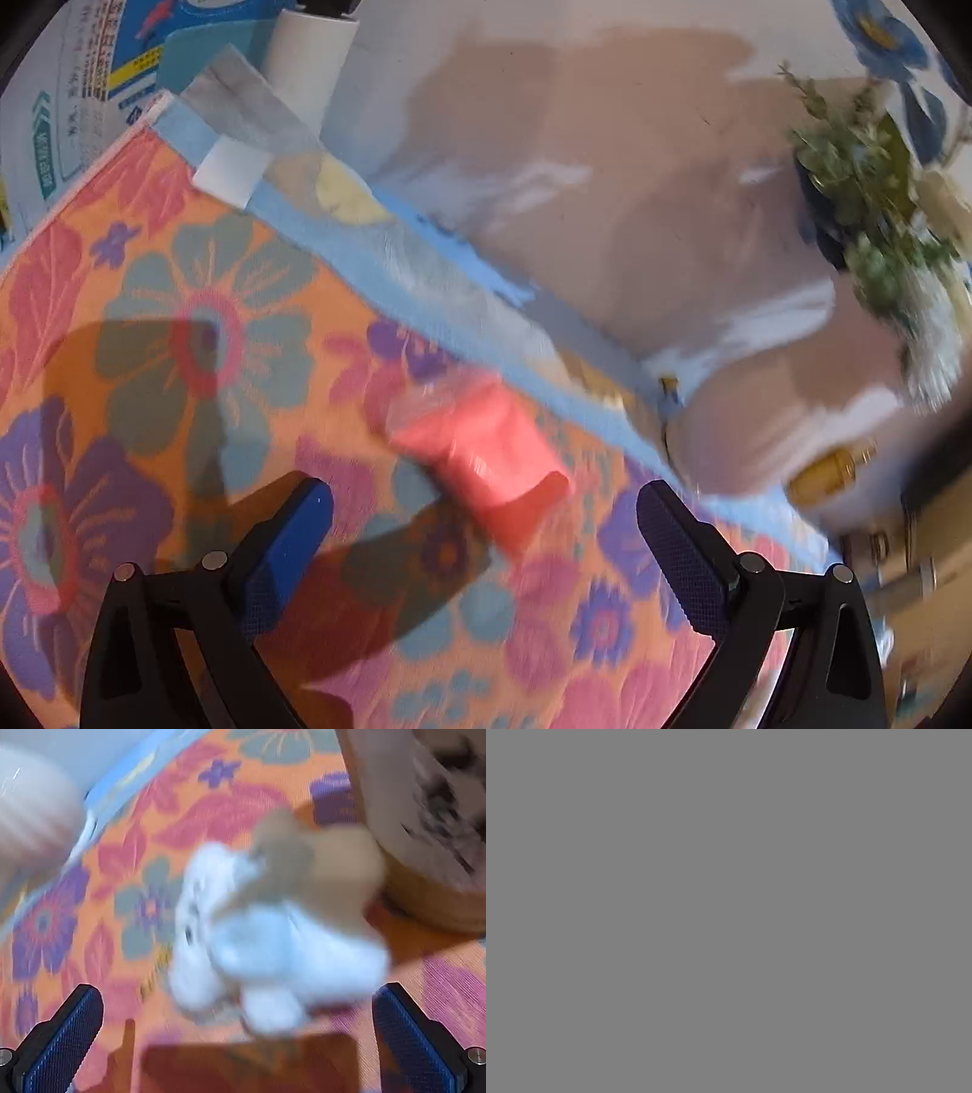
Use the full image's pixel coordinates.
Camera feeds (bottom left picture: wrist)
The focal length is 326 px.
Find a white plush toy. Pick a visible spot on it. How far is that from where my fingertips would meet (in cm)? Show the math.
Where the fingertips would meet: pixel (238, 984), depth ~ 12.9 cm
White plush toy: pixel (264, 942), depth ~ 9.8 cm
Ahead = object depth - fingertip depth = 9.8 - 12.9 = -3.1 cm
Right of the fingertips ~ 0.8 cm
Down from the fingertips ~ -2.2 cm
Total distance = sqrt(ahead**2 + right**2 + down**2) = sqrt((-3.1)**2 + 0.8**2 + (-2.2)**2) = 3.9 cm
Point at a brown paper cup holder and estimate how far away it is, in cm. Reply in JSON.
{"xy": [469, 743], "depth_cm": 4.2}
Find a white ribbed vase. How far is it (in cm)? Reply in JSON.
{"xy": [22, 806], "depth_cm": 19.9}
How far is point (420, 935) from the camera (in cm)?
11.2
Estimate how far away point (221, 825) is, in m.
0.19
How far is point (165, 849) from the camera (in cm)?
19.9
